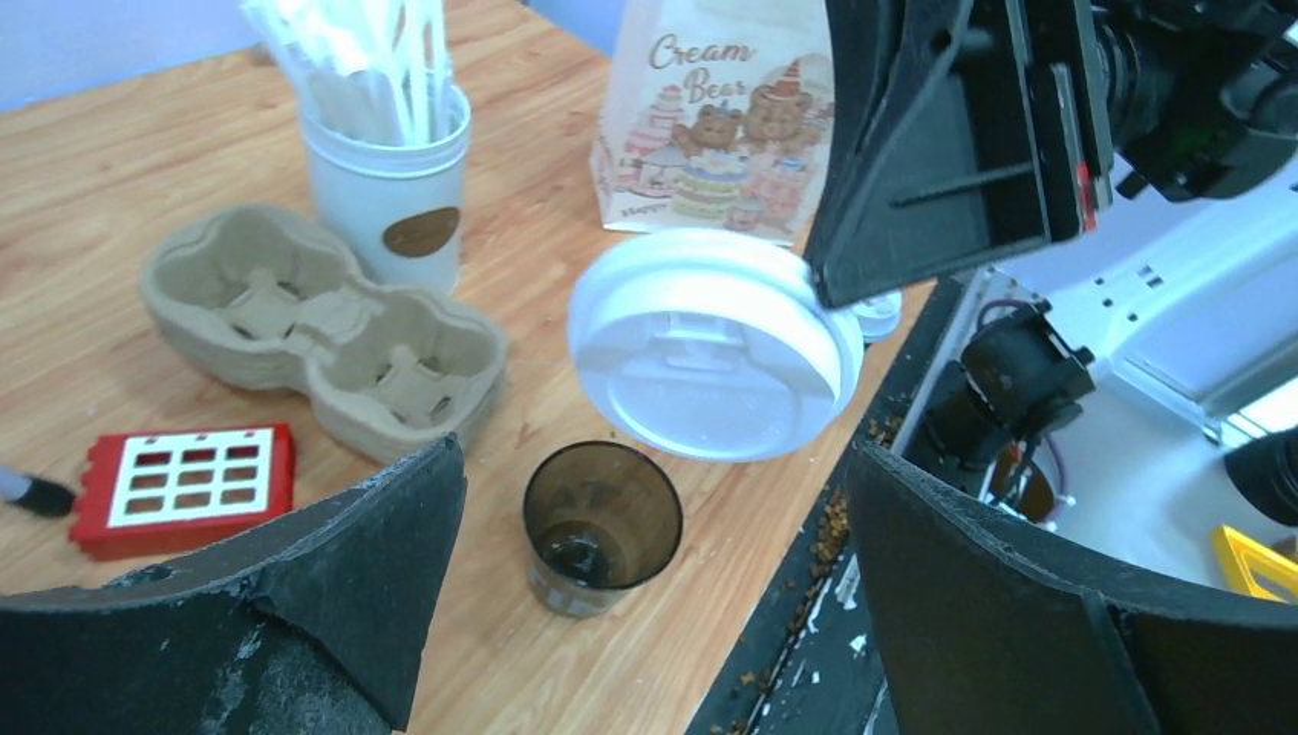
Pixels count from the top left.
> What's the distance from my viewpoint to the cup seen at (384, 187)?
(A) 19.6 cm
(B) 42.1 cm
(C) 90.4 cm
(B) 42.1 cm
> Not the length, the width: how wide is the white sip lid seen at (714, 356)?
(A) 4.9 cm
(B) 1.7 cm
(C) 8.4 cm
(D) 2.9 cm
(C) 8.4 cm
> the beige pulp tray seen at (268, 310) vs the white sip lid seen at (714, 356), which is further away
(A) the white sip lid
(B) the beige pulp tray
(B) the beige pulp tray
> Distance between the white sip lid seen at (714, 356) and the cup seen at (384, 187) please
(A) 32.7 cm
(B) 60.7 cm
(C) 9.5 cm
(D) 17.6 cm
(A) 32.7 cm
